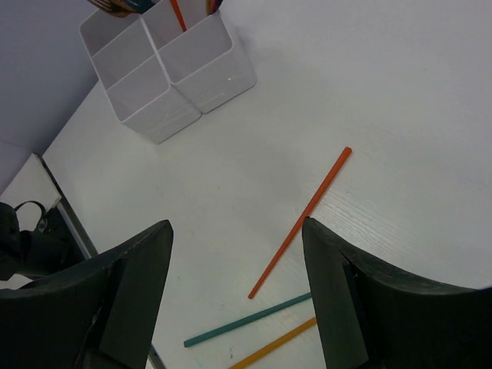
The orange stick @ [347, 150]: how far in front of the fingers, along the direction the hand points in centimetres? Round it. Tell me briefly.

15 centimeters.

how far is the orange stick @ [347, 150] off the gripper centerline, left or right in centimetres? Round it. Answer in a sentence.

It's 11 centimeters to the right.

Is the separation between the teal stick @ [229, 327] and the tool tip below 50 centimeters? Answer yes or no.

Yes

